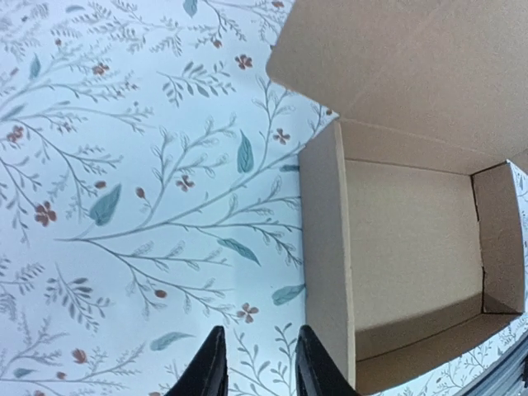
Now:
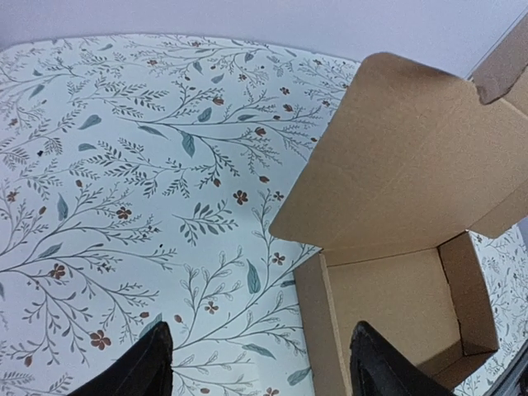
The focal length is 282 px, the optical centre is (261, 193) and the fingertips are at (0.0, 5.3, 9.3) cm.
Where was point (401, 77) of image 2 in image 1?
out of view
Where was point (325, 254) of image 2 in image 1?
[341, 124]
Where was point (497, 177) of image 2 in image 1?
out of view
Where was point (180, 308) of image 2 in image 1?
[144, 180]
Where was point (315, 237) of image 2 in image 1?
[330, 89]
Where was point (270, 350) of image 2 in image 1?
[254, 251]
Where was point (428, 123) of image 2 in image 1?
out of view
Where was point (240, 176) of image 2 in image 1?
[247, 41]
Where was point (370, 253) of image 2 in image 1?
[396, 152]
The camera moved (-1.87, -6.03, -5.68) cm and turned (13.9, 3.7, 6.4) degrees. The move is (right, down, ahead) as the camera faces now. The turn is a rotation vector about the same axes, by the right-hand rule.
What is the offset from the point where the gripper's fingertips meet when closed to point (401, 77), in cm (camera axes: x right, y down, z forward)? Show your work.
Match in image 1: out of view, so can't triangulate
Depth by eye ≈ 11.3 cm
Right of the camera ≈ 6.5 cm
Down from the camera ≈ -5.5 cm
Offset = (right, down, depth) − fingertips = (6.5, -5.5, 11.3) − (0.0, 5.3, 9.3) = (6.5, -10.8, 2.0) cm
Between the fingers? no
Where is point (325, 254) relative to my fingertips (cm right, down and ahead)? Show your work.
Match in image 1: (341, 124)
Lens distortion: small
Corrected for the turn = (341, 124) rotated by (-13.9, -3.7, -6.4) degrees = (315, 187)
Disparity in y = 187 − 254 = -67 px
Pixels from centre = 187 − 193 = -6 px
Depth = (focal length × move down − pixels from centre × move ahead) / disparity = (282 × (-6.03) − (-6) × (-5.68)) / (-67) = (-1700.46 − 34.08) / (-67) = -1734.54 / (-67) = 25.9 cm
Right of the camera ≈ 6.1 cm
Down from the camera ≈ 5.8 cm
Offset = (right, down, depth) − fingertips = (6.1, 5.8, 25.9) − (0.0, 5.3, 9.3) = (6.1, 0.5, 16.6) cm
Between the fingers? no
